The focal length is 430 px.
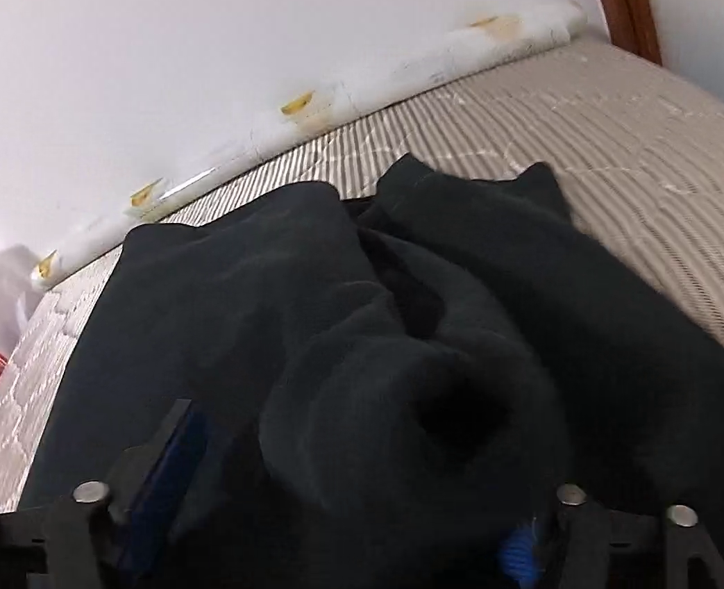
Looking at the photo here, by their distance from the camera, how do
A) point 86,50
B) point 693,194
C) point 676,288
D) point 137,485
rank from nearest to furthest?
1. point 137,485
2. point 676,288
3. point 693,194
4. point 86,50

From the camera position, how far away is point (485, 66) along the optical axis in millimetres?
410

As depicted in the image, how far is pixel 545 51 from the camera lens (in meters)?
0.40

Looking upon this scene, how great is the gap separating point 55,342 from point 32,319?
175 millimetres

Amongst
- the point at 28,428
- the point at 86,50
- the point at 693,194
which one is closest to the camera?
the point at 693,194

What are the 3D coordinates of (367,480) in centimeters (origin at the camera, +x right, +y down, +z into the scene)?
(0.2, 4.8, 10.4)

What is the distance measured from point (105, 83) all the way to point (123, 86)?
0.093ft

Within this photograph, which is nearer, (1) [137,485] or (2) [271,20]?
(1) [137,485]

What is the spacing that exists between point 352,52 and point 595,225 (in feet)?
1.17

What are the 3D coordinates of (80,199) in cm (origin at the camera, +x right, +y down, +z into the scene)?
(-42.1, -14.4, 54.0)

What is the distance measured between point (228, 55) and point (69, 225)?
0.38 metres

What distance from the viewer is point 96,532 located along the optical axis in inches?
2.39

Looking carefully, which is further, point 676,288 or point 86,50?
point 86,50

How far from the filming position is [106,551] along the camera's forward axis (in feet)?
0.19

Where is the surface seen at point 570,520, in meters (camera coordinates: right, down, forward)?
(0.043, 0.045, 0.071)

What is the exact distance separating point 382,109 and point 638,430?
41.2 centimetres

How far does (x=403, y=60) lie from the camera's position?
0.44 metres

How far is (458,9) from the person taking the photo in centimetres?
41.1

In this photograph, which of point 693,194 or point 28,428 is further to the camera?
point 28,428

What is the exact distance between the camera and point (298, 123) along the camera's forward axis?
0.45 meters

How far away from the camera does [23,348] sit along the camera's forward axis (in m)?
0.48

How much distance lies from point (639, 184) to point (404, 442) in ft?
0.75

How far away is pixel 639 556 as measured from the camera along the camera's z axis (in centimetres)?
5.7
